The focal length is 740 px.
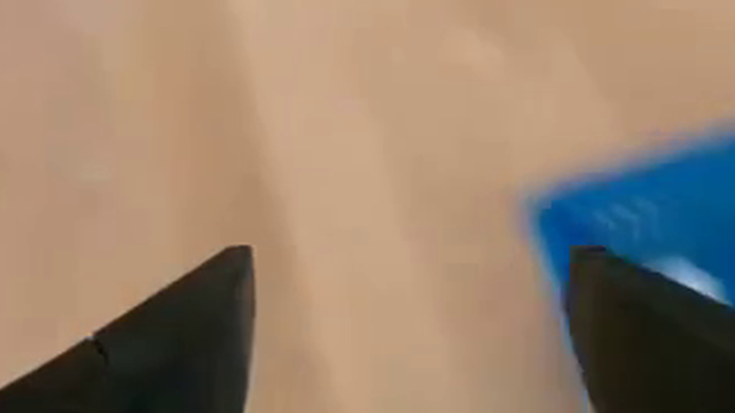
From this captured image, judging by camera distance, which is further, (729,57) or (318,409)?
(729,57)

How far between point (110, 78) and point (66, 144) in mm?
40

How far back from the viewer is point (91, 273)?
1.018 ft

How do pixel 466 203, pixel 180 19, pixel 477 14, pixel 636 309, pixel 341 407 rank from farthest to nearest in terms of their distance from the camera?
pixel 180 19 → pixel 477 14 → pixel 466 203 → pixel 341 407 → pixel 636 309

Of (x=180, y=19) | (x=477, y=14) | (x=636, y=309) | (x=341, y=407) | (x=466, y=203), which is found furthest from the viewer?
(x=180, y=19)

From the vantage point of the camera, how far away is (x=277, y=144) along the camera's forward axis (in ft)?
1.044

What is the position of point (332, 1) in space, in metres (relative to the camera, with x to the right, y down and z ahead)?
(-0.017, -0.100, 0.349)

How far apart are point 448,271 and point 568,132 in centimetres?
7.4

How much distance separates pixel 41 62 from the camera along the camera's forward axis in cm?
37.3

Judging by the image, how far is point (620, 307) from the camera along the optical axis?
91mm

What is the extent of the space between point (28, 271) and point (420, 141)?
180mm

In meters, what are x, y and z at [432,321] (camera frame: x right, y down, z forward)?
(0.023, 0.041, 0.270)

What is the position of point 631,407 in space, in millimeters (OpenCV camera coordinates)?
(31, 24, 90)

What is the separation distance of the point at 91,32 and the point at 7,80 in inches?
1.99

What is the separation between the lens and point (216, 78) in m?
0.343

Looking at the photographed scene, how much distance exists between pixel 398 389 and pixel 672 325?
0.190 m

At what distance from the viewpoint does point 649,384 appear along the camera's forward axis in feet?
0.280

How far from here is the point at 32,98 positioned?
36.3cm

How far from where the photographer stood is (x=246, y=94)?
1.097ft

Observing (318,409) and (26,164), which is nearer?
(318,409)

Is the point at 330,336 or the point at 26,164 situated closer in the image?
the point at 330,336

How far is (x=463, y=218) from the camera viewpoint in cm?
28.5

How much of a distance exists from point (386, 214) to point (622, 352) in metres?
0.203
